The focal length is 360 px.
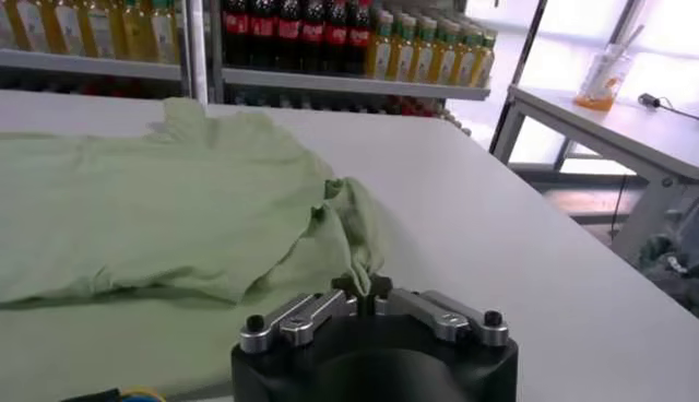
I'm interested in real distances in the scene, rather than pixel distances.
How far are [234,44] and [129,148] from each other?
0.735 m

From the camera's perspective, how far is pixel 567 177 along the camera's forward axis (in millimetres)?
2476

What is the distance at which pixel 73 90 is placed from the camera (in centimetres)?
112.2

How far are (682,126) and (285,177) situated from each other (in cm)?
107.2

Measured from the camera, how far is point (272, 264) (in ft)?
0.862

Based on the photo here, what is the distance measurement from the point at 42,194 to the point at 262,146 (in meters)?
0.223

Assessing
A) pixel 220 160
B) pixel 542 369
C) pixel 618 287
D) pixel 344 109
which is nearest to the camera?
pixel 542 369

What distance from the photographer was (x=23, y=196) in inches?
12.14

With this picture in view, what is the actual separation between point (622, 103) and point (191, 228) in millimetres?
1312

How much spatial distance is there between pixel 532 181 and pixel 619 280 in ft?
7.570

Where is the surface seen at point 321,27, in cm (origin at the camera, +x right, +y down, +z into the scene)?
(-9.3, -51.5, 104.8)

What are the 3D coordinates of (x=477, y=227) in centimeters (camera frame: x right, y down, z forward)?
(12.9, 2.3, 37.7)

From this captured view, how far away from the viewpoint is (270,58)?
1.064 m

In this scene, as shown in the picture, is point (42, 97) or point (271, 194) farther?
point (42, 97)

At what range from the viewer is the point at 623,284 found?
329mm

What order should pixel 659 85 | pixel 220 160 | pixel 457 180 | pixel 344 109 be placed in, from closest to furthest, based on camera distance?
pixel 220 160 < pixel 457 180 < pixel 344 109 < pixel 659 85

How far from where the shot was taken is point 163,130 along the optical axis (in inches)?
18.39

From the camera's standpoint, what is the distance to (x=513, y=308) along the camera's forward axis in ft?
0.934

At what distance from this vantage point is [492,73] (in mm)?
1849

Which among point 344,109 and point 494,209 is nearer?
point 494,209

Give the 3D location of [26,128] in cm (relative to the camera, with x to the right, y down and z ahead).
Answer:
(-38.5, -9.1, 42.3)

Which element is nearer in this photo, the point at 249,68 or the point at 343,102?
the point at 249,68

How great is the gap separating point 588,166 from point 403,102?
71.05 inches
